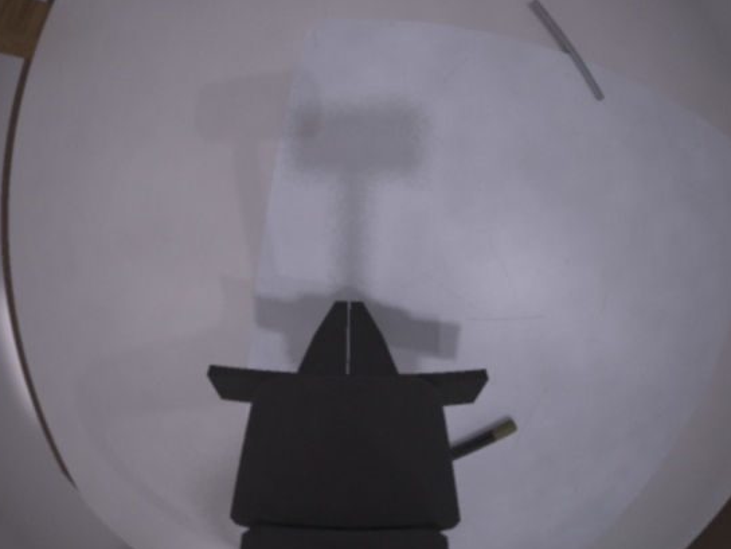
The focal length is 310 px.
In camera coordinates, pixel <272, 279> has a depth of 17 cm.
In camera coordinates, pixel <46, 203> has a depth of 25 cm.
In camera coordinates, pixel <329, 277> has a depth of 17 cm.
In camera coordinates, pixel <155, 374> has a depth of 23 cm.
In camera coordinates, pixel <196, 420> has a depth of 22 cm.
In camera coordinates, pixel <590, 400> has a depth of 14 cm.
